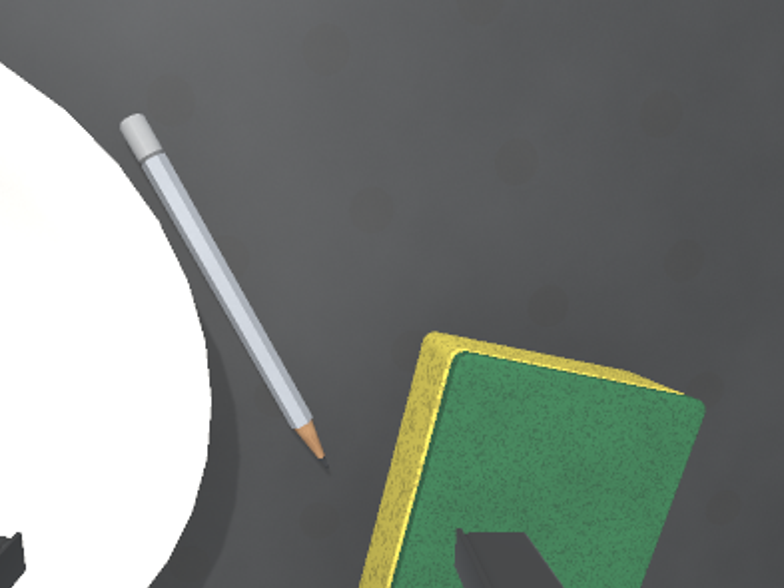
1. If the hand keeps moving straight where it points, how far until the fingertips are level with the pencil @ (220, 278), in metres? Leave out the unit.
0.057
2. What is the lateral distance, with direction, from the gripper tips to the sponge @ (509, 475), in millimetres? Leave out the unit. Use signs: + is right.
70
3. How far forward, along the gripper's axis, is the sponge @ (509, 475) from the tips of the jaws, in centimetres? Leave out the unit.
3.6
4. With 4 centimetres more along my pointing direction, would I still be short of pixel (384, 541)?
Yes
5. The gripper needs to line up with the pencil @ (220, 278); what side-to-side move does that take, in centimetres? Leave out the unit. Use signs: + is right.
-1.1
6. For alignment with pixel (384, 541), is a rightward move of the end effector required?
Yes
